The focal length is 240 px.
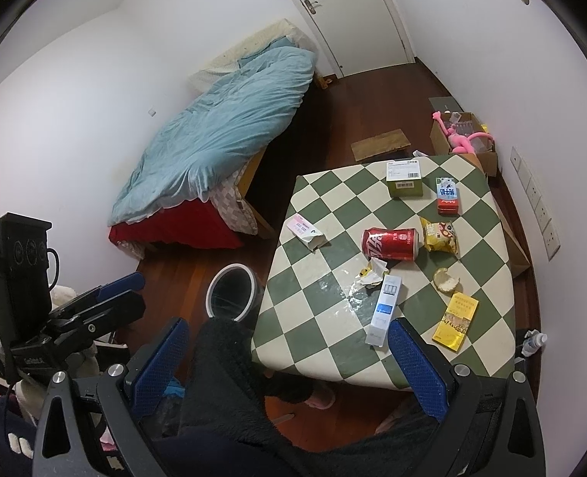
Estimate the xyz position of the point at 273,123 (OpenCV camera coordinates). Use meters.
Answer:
(-0.095, -0.568, 1.080)

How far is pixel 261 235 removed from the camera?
1.295 metres

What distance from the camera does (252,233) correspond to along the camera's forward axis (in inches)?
44.46

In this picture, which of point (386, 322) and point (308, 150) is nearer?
point (386, 322)

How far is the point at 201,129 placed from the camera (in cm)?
144.6

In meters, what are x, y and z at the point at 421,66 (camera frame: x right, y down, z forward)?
(1.314, -1.779, 1.693)

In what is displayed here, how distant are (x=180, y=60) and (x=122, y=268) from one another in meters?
2.598

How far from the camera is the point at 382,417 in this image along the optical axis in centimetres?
60.1

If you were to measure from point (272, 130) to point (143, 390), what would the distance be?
115.3 cm

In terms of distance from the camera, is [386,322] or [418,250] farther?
[418,250]

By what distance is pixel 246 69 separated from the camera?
1942 mm

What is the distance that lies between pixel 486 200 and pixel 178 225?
1.403 meters

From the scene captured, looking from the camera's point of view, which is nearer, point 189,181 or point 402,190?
point 402,190

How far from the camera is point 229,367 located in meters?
0.468

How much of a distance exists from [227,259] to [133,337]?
1104 millimetres

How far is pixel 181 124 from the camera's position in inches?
71.16

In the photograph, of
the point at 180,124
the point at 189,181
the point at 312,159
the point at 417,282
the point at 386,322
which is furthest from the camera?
the point at 180,124

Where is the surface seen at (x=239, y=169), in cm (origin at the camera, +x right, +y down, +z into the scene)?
(-23.2, -30.2, 99.5)

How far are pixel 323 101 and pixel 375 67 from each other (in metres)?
0.850

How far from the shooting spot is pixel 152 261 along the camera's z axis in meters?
1.872

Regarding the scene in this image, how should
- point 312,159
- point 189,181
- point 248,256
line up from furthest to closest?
point 312,159, point 248,256, point 189,181

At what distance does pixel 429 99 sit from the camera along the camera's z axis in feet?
4.223

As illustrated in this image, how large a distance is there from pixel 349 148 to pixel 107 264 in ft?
7.059
